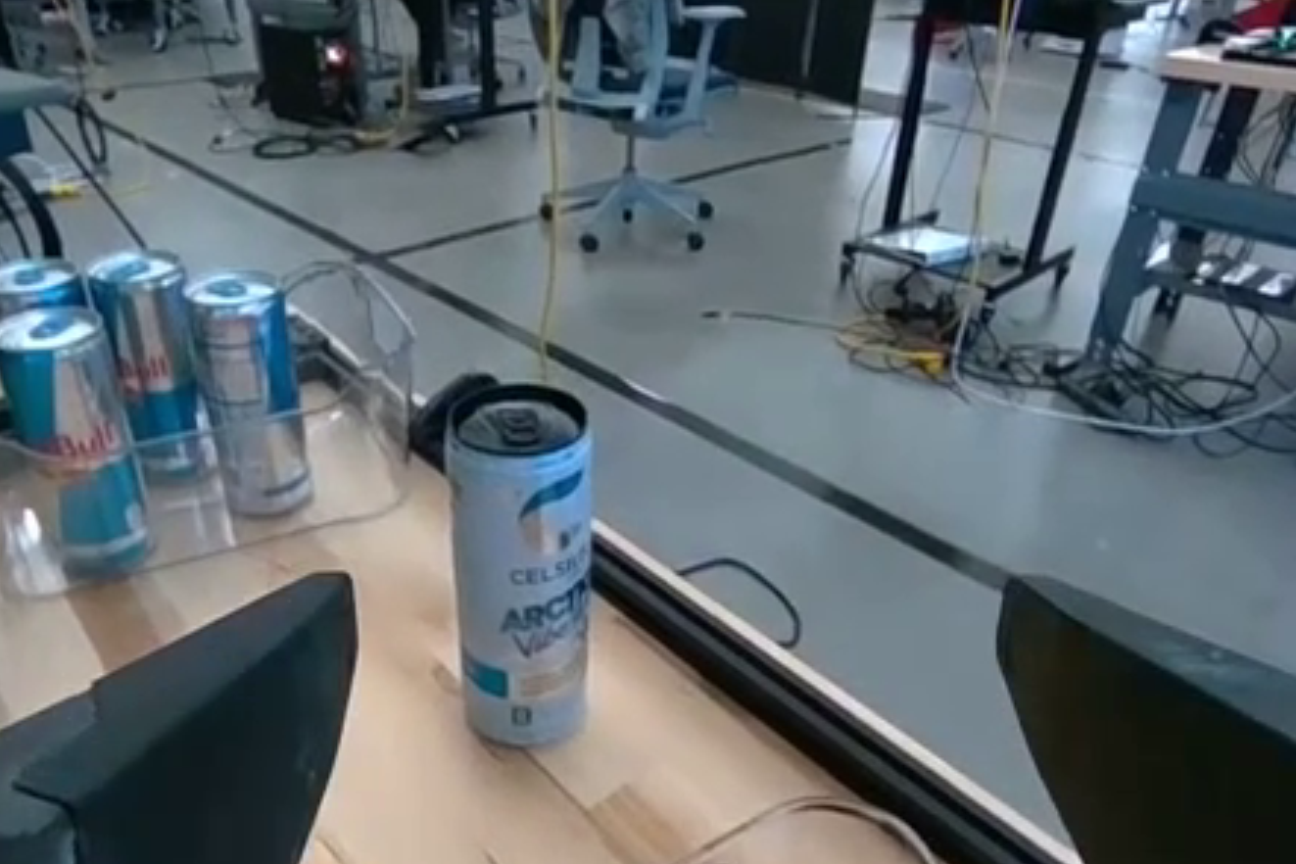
**Let me know whether the silver can located at (242,360) exceeds 11 cm in width. (Y/N)**
N.

**Does the width of the soda can located at (518,448) exceed 2 cm? (Y/N)**
Y.

**How long does the silver can located at (242,360) measure from end to end?**
14.2 cm.

**Tell me how far into the scene the soda can located at (518,448) sits, measured from the camera.**
35.8 cm.

